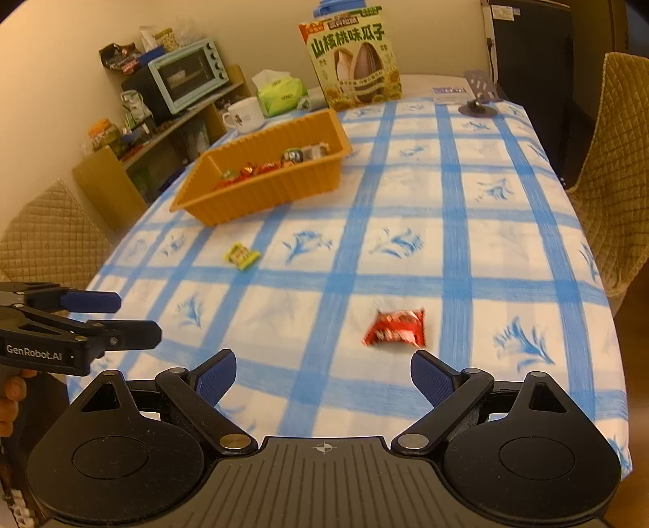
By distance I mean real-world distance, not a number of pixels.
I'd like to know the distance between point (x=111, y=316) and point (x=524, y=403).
approx. 19.7 inches
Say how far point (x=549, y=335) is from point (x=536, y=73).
approx. 38.9 inches
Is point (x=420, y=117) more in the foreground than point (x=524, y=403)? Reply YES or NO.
NO
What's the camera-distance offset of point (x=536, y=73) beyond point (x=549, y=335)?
approx. 16.9 inches
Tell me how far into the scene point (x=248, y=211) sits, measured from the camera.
approx. 17.2 inches
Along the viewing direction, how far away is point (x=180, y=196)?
approx. 16.6 inches
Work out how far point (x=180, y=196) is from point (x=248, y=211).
approx. 4.5 inches
